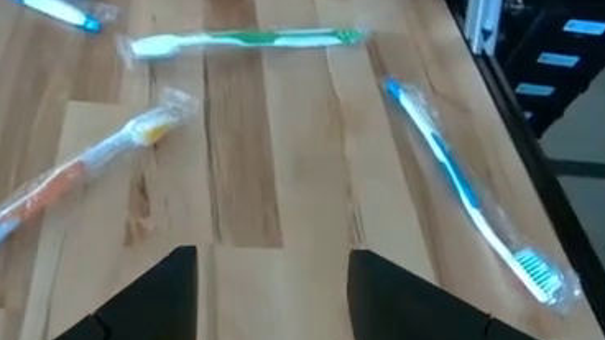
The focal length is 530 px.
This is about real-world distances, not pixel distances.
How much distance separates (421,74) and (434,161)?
9.3cm

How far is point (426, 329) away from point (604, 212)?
1.906m

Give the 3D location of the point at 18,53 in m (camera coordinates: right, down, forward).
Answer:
(-0.193, -0.080, 0.342)

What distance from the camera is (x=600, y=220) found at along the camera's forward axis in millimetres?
1727

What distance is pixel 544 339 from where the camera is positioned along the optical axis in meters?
0.308

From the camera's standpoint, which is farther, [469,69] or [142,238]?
[469,69]

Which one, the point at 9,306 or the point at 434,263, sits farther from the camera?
the point at 434,263

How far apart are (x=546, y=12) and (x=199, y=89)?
39.4 cm

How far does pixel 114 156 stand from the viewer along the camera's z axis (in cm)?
30.7

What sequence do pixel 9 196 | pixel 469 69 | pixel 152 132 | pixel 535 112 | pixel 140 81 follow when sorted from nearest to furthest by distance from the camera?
pixel 9 196
pixel 152 132
pixel 140 81
pixel 469 69
pixel 535 112

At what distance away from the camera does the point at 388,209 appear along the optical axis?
0.339 metres

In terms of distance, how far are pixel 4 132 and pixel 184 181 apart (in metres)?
0.113

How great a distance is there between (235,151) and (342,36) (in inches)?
6.14

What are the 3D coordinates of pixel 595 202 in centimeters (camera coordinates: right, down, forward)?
(89.4, 10.4, 177.5)

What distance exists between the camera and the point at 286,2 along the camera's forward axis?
458 millimetres

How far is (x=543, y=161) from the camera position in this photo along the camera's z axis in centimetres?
40.5

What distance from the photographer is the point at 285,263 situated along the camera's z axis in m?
0.295

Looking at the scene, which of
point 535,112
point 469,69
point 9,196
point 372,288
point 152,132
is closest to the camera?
point 372,288

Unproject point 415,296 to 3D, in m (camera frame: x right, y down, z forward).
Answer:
(0.017, 0.020, 0.084)

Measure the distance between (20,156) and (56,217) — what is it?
4.9 centimetres

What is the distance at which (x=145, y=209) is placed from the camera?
0.292 metres

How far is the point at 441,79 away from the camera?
440mm

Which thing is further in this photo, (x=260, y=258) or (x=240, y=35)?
(x=240, y=35)
